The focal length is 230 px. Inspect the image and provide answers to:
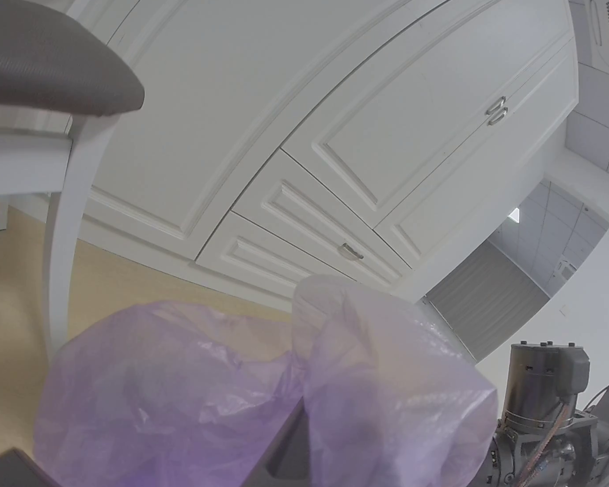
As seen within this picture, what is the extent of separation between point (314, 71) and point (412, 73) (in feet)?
0.782

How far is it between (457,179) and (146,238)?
0.948 meters

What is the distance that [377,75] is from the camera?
0.436m

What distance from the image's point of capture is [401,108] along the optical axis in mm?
497

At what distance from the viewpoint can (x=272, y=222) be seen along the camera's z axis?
58.7 cm

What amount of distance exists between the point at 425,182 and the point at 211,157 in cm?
60.6

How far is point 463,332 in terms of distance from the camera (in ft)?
14.998

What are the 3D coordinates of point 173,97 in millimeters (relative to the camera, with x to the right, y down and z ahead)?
(-242, -271, 362)

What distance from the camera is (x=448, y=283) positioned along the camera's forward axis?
17.780 feet

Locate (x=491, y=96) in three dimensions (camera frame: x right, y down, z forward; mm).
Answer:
(557, -482, 511)

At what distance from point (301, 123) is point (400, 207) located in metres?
0.410

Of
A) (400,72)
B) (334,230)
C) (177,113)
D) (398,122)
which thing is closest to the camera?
(177,113)

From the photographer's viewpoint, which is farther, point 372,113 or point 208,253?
point 208,253

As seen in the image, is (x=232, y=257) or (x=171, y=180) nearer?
(x=171, y=180)

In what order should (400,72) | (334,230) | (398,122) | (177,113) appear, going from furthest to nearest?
(334,230) → (398,122) → (400,72) → (177,113)

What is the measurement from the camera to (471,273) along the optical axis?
4999 millimetres

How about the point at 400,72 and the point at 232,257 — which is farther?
the point at 232,257

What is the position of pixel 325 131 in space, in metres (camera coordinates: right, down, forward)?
(0.044, -0.252, 0.489)

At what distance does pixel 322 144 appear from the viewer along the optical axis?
0.507 meters

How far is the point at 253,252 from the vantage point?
0.623 meters

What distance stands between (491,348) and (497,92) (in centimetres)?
557.3

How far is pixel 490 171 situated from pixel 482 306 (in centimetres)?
547.4

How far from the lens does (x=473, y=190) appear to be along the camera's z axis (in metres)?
0.740
